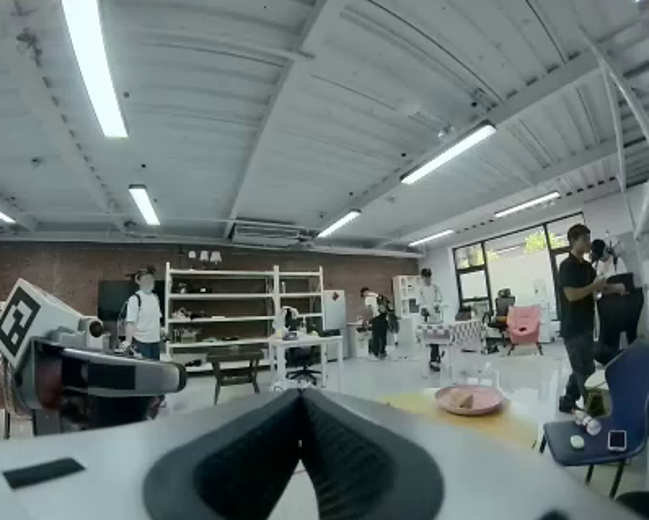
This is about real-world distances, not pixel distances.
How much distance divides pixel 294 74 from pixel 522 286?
236.33 inches

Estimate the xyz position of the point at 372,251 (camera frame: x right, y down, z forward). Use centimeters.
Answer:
(111.8, -19.1, 567.0)

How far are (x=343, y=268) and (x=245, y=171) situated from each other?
3.510 m

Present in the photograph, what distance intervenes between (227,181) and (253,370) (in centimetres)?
256.3

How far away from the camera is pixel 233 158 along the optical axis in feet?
9.063

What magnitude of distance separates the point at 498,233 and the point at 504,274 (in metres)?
0.970

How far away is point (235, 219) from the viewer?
13.516 ft

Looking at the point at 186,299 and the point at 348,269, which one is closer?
the point at 186,299

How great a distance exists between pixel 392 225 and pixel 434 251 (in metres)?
1.524

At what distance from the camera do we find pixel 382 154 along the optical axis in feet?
9.764

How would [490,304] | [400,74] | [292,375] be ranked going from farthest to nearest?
[490,304] > [292,375] > [400,74]

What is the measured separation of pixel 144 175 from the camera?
271.0 cm

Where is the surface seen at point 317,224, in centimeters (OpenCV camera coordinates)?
(-15.3, -77.7, 527.4)

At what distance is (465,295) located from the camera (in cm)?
564.0

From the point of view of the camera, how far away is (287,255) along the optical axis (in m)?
5.364

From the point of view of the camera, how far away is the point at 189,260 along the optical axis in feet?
13.687

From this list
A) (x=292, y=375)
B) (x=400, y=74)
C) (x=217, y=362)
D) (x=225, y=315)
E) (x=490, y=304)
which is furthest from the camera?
(x=490, y=304)

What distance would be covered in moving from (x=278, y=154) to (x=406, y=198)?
2.470 metres

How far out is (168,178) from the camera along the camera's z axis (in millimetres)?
2907

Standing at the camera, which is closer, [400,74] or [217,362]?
[400,74]

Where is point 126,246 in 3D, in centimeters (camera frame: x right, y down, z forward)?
(-390.2, -29.7, 398.4)

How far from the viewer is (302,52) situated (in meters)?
1.370
